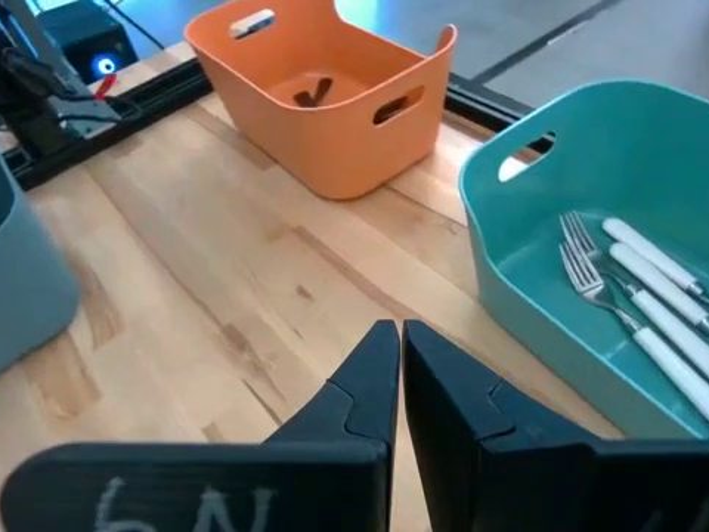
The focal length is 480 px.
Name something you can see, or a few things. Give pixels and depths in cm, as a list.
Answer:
- wooden counter [234,312]: 41.2 cm
- green bin [542,209]: 39.1 cm

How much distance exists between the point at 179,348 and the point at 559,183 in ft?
1.10

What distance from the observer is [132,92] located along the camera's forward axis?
0.65 meters

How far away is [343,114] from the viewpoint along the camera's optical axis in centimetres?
38.5

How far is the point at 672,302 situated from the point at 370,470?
387mm

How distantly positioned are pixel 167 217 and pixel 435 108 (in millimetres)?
292

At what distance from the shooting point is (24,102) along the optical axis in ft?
1.74

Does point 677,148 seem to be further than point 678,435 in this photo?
Yes

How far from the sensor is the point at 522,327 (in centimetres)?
32.8

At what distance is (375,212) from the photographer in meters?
0.46

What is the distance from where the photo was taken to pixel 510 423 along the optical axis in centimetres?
6.3

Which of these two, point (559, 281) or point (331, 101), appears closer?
point (559, 281)

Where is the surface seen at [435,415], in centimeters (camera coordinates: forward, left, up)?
(7.9, -1.3, -2.5)

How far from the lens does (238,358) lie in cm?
38.2

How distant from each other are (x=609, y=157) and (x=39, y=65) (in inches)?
23.05

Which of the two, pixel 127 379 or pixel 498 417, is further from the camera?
pixel 127 379

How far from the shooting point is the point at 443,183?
0.48 meters

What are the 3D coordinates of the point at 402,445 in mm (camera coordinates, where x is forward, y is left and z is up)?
(320, -32, -119)
